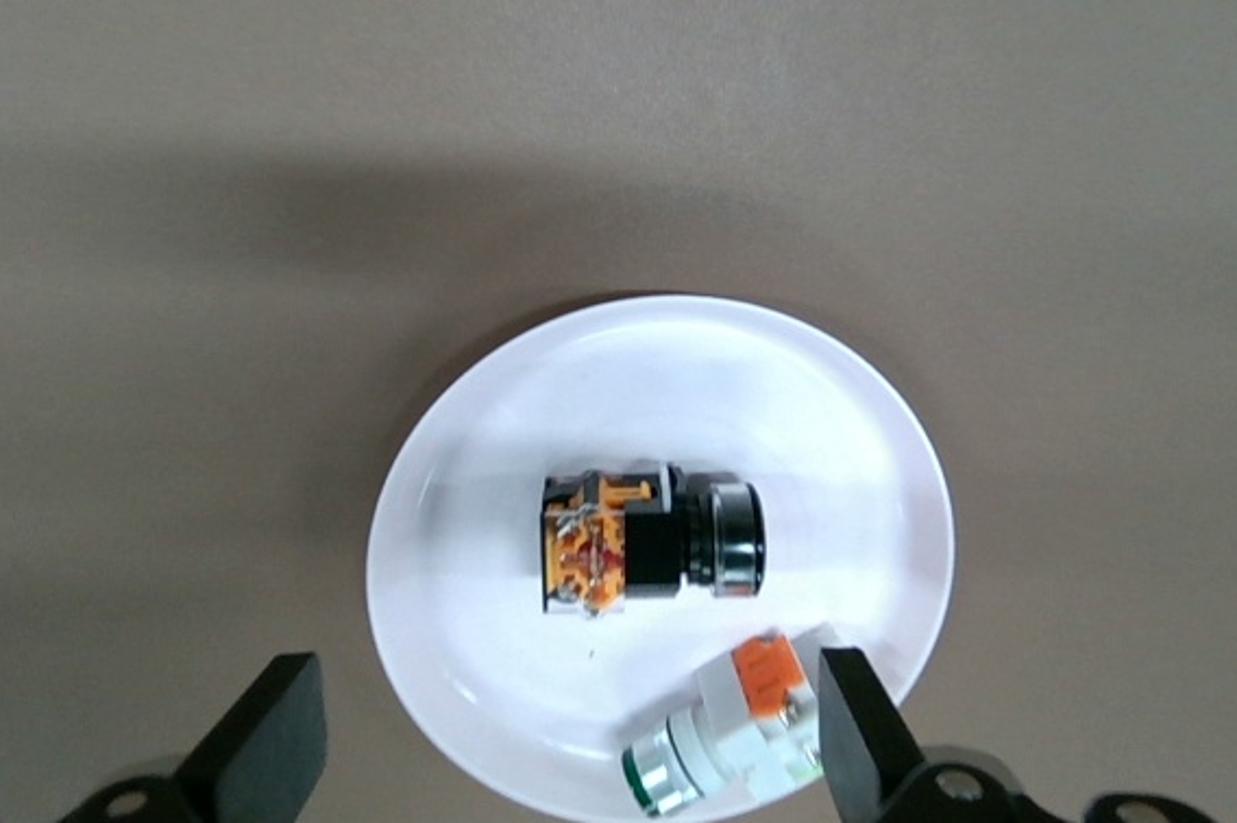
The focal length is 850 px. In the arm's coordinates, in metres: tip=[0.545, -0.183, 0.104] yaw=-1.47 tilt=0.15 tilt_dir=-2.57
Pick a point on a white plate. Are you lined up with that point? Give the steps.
White plate: at (530, 697)
Spot straight below the gripper: (564, 474)
Gap right in the picture ≈ -0.015 m
Gap up in the picture ≈ -0.085 m
Picture right, in the arm's axes = (cos(yaw), sin(yaw)) = (cos(-1.47), sin(-1.47)) = (0.101, -0.995)
Picture up, in the arm's axes = (-sin(yaw), cos(yaw)) = (0.995, 0.101)
Move = gap right × picture right + gap up × picture up = -0.015 × (0.101, -0.995) + (-0.085) × (0.995, 0.101) = (-0.086, 0.006) m
Target = tip + move = (0.545, -0.183) + (-0.086, 0.006) = (0.459, -0.177) m
Length of the move = √((-0.086)² + 0.006²) = 0.086 m
Lined up (within 0.02 m)? 0.086 ≥ 0.02, so no
